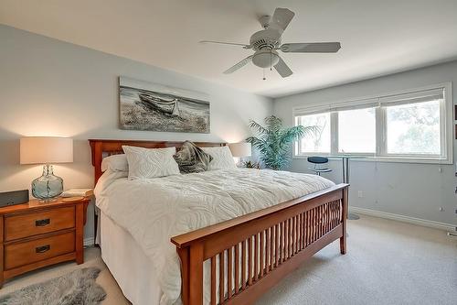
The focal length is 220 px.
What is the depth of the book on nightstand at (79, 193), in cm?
235.5
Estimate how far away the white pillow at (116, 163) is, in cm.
249.4
